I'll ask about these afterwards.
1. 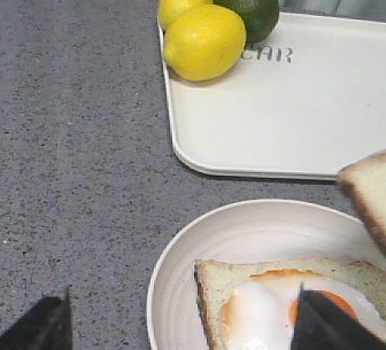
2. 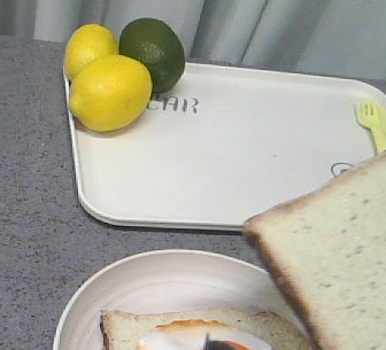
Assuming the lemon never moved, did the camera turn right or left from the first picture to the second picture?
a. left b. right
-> b
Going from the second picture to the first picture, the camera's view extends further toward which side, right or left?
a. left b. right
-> a
